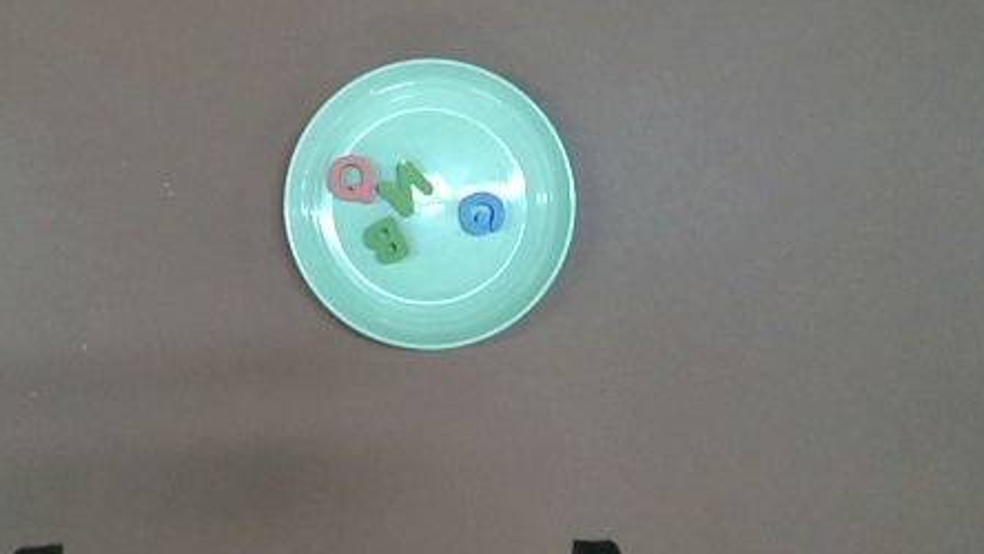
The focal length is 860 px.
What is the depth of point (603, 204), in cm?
60.1
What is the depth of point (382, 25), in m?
0.611
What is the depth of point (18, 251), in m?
0.625
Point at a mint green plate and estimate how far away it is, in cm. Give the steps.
Pixel: (470, 264)
Opposite edges: (284, 204), (575, 204)
Apparent size = 575 - 284 = 291 px
Real size ≈ 19.8 cm
Depth = focal length * real size / apparent size = 860 * 19.8 / 291 = 58.5 cm
